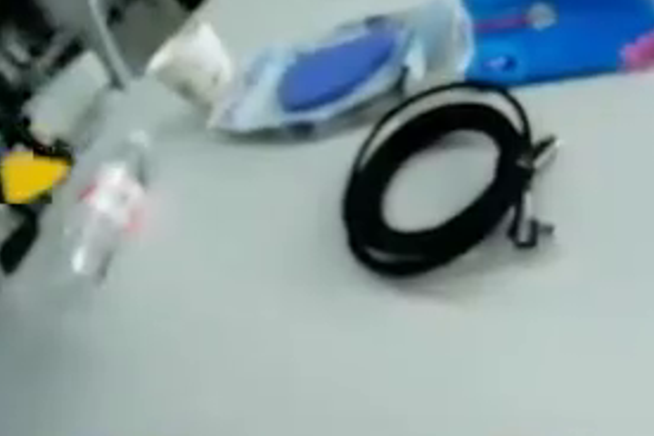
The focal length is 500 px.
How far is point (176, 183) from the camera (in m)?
0.439
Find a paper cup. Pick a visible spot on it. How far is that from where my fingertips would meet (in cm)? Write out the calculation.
Where the fingertips would meet: at (368, 432), depth ~ 12.8 cm
Paper cup: at (195, 65), depth ~ 42.2 cm
Ahead = object depth - fingertip depth = 42.2 - 12.8 = 29.4 cm
Right of the fingertips ~ -12.8 cm
Down from the fingertips ~ -20.0 cm
Total distance = sqrt(ahead**2 + right**2 + down**2) = sqrt(29.4**2 + (-12.8)**2 + (-20.0)**2) = 37.8 cm
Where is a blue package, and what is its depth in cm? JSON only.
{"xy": [579, 22], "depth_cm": 24.1}
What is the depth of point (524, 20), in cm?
26.4
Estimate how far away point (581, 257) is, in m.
0.179
